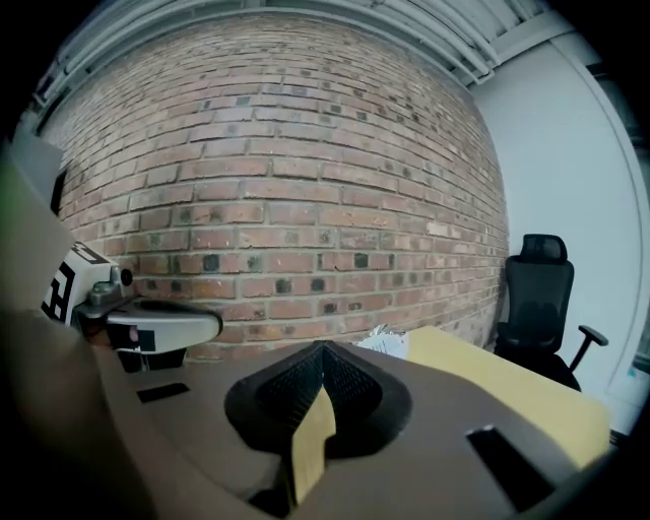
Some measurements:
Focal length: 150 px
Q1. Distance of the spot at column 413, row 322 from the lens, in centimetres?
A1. About 47.5 cm.

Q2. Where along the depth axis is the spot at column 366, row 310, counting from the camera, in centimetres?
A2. Estimated at 42.1 cm.

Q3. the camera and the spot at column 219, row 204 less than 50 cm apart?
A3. Yes

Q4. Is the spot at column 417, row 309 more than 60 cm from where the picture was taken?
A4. No

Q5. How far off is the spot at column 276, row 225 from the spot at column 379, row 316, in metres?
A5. About 0.380 m apart.

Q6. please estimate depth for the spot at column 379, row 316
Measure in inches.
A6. It's roughly 17.1 in from the lens.

